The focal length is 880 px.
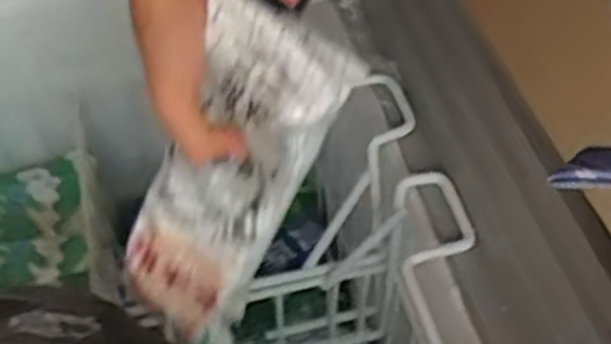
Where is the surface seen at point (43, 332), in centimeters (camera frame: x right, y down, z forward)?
(-12.0, 7.3, 40.4)

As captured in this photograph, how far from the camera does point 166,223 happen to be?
439 millimetres

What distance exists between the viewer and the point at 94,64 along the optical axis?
2.090 ft

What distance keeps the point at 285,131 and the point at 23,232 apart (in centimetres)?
30.5

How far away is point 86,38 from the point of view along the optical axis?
0.618m

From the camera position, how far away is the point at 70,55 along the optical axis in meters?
0.624

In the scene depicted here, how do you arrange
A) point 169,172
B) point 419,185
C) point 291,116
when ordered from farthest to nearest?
1. point 419,185
2. point 169,172
3. point 291,116

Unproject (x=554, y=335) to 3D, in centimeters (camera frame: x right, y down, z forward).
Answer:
(11.2, 7.4, 39.9)

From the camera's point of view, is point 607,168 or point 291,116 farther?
point 291,116

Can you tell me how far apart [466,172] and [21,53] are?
32.3cm

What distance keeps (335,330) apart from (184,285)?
0.170 metres

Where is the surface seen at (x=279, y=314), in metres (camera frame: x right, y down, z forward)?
(-0.017, 0.094, 0.586)

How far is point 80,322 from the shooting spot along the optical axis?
409 millimetres

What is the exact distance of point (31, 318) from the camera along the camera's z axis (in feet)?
1.323

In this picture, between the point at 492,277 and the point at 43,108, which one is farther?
the point at 43,108

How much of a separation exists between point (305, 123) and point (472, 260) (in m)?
0.120

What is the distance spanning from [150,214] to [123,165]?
0.272 metres

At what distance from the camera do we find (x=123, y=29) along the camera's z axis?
627 millimetres

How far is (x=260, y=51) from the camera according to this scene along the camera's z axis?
39.2 centimetres

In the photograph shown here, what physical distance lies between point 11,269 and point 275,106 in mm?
290

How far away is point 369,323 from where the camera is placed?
601 mm

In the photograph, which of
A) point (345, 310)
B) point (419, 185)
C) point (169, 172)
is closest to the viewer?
point (169, 172)
